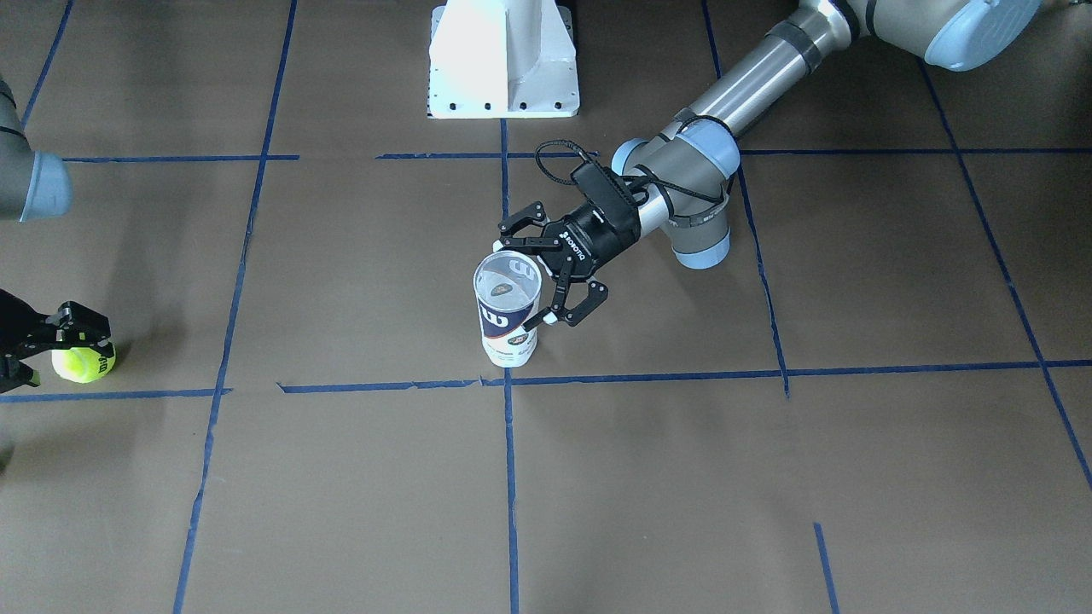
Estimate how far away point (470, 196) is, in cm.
96.1
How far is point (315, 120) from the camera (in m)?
1.01
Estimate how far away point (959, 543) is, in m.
0.77
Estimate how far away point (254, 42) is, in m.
1.07
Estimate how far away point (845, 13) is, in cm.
76.1
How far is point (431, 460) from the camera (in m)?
0.79
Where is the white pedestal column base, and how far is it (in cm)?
(489, 59), 99.8 cm
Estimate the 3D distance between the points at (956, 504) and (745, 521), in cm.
29.2
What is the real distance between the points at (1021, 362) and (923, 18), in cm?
53.6
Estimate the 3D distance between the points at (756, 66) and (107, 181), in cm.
100.2
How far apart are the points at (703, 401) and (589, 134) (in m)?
0.50
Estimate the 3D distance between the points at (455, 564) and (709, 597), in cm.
31.8
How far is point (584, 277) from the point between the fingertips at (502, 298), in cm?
9.8
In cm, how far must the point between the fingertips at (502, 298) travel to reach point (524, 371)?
18.4
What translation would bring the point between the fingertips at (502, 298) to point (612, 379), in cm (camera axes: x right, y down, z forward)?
14.6, 11.2, 15.6
